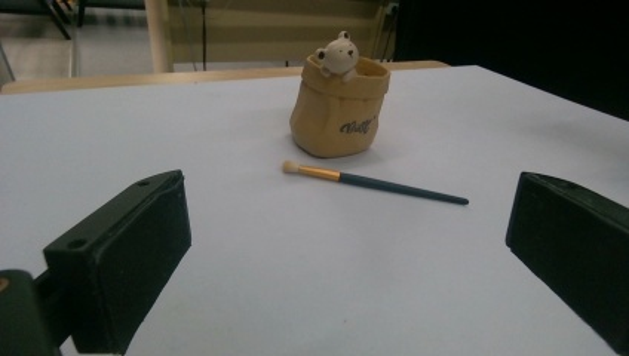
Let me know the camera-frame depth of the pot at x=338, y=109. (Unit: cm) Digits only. 27.0
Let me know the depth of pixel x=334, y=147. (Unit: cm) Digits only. 28.8
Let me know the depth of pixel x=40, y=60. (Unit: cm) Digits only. 218.9
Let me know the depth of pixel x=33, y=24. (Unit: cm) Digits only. 282.9
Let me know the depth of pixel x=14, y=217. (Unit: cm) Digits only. 19.4
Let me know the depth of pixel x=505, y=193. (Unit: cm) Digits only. 29.2
